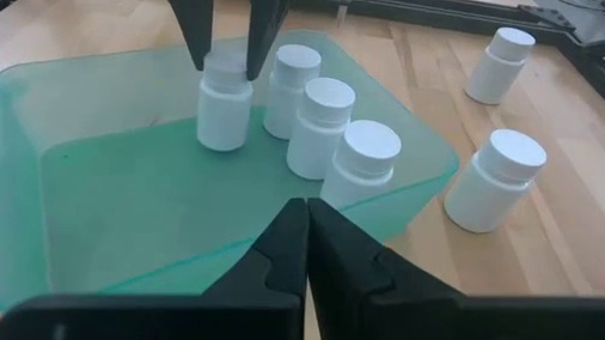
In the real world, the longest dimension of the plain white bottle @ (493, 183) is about 8 cm.
